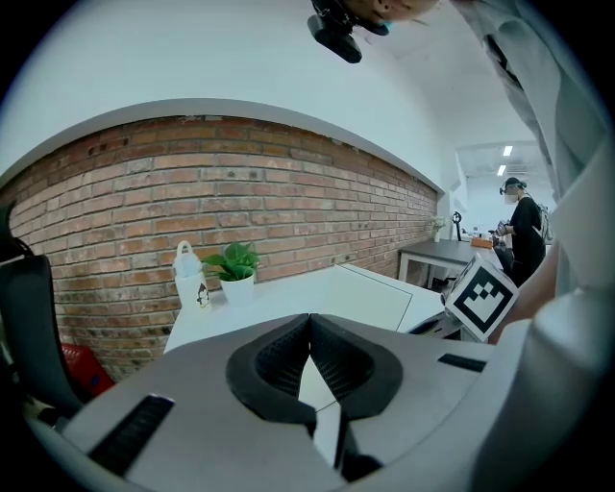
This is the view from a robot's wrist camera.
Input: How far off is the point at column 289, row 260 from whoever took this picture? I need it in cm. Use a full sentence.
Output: Seen from the camera, the point at column 289, row 260 lies at a depth of 66.5cm.
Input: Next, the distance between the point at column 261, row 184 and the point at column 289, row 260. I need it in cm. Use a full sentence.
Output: The distance of the point at column 261, row 184 from the point at column 289, row 260 is about 36.0cm.
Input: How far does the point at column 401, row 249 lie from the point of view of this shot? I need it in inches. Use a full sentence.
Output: The point at column 401, row 249 sits 47.1in from the camera.
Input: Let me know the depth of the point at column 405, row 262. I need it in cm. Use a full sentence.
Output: The distance from the camera to the point at column 405, row 262 is 117.6cm.
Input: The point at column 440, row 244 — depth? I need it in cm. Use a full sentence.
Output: The distance between the lens and the point at column 440, row 244 is 134.8cm.
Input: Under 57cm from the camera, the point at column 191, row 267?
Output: yes
